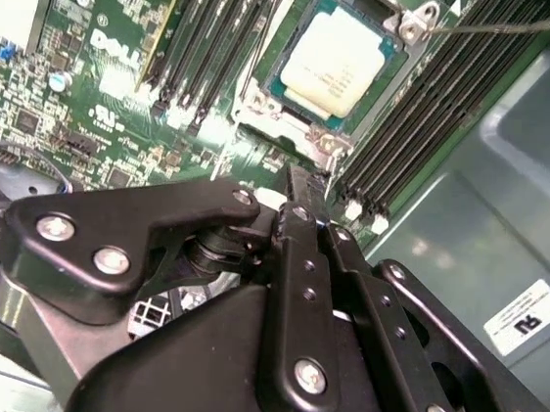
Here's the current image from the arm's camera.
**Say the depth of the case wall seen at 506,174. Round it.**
Depth: 7in.

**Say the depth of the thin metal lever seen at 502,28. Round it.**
Depth: 6in.

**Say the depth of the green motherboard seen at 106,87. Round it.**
Depth: 8in.

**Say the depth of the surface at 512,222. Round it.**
Depth: 7in.

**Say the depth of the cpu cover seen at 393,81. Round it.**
Depth: 8in.

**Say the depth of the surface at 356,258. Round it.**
Depth: 5in.

